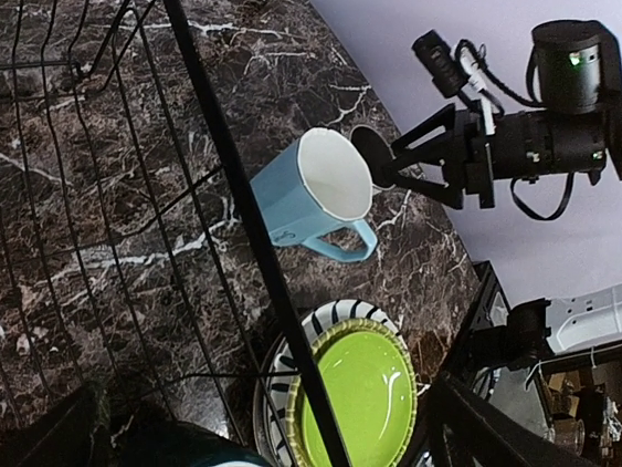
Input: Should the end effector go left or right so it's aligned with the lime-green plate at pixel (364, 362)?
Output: right
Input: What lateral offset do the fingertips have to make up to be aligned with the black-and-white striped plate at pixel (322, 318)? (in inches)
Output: 2.2 in right
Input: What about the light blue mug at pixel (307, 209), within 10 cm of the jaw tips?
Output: no
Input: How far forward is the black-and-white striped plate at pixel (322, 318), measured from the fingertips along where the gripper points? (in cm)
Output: approximately 21.2 cm
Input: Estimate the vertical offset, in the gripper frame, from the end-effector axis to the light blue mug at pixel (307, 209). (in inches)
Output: 1.3 in down
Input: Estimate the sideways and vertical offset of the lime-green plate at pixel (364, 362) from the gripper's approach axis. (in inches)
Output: 3.8 in right and 7.4 in down
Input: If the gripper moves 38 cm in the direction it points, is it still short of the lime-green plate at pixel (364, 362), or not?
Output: no
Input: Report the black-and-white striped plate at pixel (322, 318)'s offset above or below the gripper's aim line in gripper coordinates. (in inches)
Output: 6.1 in down
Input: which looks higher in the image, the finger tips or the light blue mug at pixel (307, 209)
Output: the light blue mug at pixel (307, 209)
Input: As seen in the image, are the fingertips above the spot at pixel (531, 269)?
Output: no
